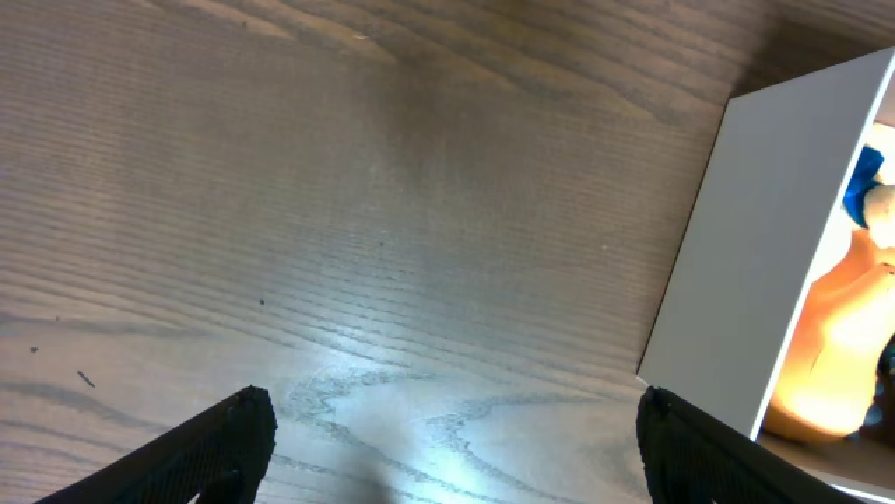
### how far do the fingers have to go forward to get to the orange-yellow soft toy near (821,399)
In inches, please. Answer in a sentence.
Projected onto the approach axis, the distance from the fingertips to the orange-yellow soft toy near (821,399) comes to 4 inches.

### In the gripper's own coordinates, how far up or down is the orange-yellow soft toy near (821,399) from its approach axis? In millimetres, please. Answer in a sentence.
For the arm to point straight at the orange-yellow soft toy near (821,399), its up/down shift in the tool frame is 105 millimetres down.

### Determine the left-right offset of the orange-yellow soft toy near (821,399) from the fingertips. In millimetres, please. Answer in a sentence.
Measured sideways from the fingers, the position of the orange-yellow soft toy near (821,399) is 199 millimetres to the right.

